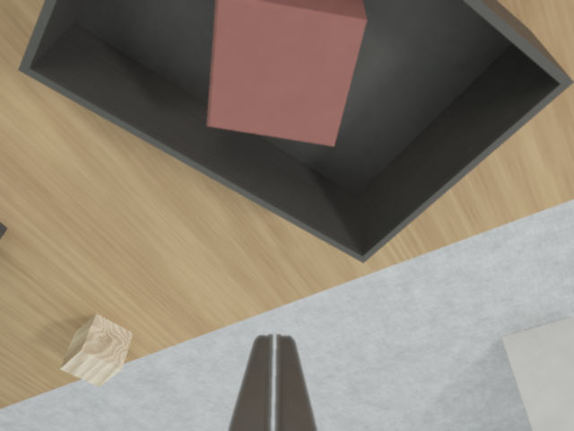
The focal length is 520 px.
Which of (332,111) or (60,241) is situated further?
(60,241)

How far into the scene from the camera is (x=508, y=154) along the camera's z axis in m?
0.266

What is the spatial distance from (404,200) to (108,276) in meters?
0.199

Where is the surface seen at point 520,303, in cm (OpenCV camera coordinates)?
(69.9, 26.4, 156.6)

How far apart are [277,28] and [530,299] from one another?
158.6 centimetres

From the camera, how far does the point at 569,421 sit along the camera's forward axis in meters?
1.395

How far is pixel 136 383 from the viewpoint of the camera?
193.3 cm

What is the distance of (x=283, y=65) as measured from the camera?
184 millimetres

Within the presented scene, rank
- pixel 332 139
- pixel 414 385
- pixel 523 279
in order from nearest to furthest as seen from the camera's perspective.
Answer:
1. pixel 332 139
2. pixel 523 279
3. pixel 414 385

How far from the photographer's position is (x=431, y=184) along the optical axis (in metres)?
0.227

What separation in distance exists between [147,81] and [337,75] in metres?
0.094

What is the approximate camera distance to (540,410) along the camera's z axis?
57.15 inches

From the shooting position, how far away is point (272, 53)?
181mm

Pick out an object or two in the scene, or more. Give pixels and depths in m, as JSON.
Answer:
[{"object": "cube", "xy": [283, 66], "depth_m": 0.184}, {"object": "tray", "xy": [392, 123], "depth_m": 0.254}]

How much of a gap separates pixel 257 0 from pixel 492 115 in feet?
0.350

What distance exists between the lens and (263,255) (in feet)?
1.047

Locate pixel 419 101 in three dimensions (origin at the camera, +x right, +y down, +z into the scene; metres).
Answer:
(0.062, -0.053, 0.246)

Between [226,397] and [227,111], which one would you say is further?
[226,397]
